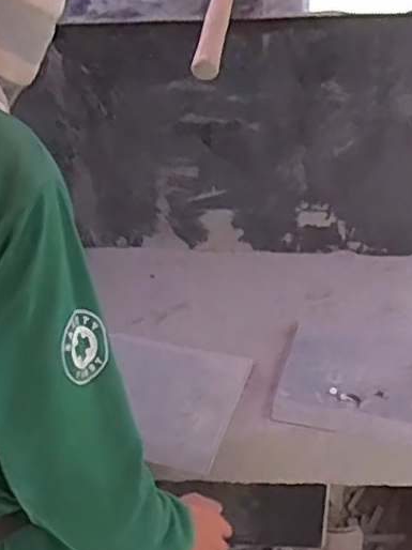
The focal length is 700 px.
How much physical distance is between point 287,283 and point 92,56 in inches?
18.80

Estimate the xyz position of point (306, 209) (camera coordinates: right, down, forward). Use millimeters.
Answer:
(172, -110, 1196)

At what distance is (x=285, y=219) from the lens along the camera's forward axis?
47.68 inches

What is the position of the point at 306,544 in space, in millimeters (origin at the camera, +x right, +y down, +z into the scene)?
(225, 603, 1500)

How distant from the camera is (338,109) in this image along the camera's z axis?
3.563 ft

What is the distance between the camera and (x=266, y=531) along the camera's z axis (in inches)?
59.10

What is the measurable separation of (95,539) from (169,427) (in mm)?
365

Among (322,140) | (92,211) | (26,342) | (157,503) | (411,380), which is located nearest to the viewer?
(26,342)

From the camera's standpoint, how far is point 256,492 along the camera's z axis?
1.486 m

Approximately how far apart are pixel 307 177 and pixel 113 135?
320mm

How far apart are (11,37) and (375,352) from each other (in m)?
0.682

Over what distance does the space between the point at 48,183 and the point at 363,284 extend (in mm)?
772

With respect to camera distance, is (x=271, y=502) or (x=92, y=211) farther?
(x=271, y=502)

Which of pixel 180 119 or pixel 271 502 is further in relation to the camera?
pixel 271 502

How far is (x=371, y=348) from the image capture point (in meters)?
1.057

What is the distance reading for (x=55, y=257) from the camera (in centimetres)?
55.1

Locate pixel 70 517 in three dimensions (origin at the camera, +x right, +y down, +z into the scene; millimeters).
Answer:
(-121, 215, 605)

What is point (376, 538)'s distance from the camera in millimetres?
1532

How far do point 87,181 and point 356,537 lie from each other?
0.959 metres

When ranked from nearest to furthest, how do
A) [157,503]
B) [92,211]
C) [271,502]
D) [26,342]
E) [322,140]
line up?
[26,342] < [157,503] < [322,140] < [92,211] < [271,502]

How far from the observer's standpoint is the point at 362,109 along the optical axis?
1083mm

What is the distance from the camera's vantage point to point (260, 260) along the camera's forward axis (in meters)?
1.247

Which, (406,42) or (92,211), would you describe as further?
(92,211)
